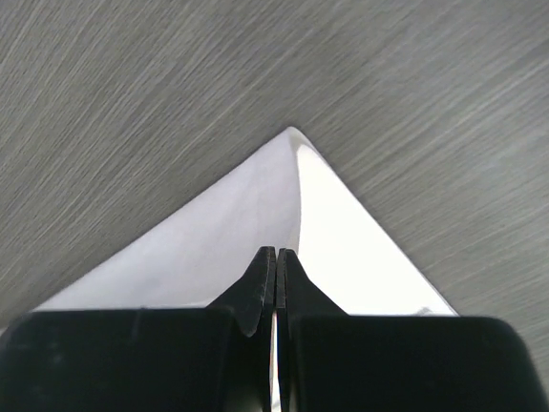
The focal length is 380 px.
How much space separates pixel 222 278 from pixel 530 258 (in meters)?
0.201

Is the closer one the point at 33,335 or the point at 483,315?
the point at 33,335

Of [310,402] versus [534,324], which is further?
[534,324]

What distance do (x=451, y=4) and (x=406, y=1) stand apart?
0.022 metres

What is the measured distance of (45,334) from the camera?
0.034m

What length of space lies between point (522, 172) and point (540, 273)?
65 millimetres

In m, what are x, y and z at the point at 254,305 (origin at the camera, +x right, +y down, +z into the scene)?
(-0.005, 0.023, 0.087)

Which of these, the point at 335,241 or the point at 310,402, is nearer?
the point at 310,402

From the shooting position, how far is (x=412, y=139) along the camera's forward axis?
21.1 centimetres

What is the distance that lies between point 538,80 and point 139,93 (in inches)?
9.05

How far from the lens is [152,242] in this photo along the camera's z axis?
28.0 centimetres

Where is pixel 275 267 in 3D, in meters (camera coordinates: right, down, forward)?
(0.000, 0.020, 0.121)

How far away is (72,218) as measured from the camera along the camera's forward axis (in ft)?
0.962

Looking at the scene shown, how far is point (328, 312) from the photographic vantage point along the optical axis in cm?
8.3

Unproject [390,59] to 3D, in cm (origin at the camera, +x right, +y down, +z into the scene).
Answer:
(6.3, -7.9, 20.1)

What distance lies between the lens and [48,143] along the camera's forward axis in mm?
276

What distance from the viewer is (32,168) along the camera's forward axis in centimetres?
28.7

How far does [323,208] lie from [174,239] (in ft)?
0.369

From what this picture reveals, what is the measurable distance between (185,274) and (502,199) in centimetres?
21.8

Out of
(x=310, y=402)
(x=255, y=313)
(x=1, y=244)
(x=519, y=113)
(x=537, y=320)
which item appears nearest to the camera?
(x=310, y=402)

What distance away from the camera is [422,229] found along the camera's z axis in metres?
0.227

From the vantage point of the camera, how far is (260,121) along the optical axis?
9.07 inches

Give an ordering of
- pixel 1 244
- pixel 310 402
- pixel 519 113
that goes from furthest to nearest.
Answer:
pixel 1 244 → pixel 519 113 → pixel 310 402
